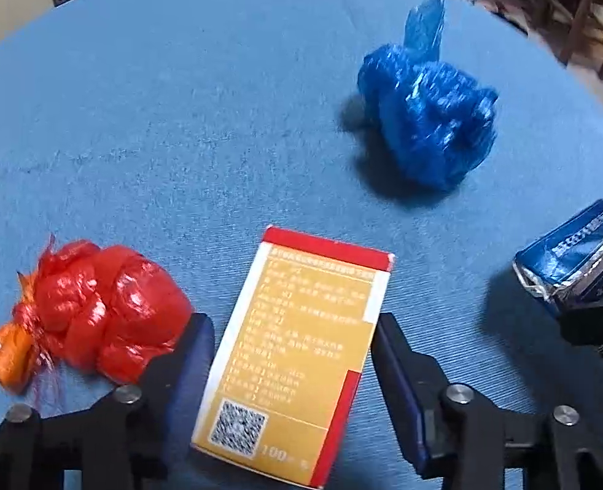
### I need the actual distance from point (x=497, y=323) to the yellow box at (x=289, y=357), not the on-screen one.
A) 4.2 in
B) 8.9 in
A

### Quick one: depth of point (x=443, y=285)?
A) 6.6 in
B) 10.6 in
A

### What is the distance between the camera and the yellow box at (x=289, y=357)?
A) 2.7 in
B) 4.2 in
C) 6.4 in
B

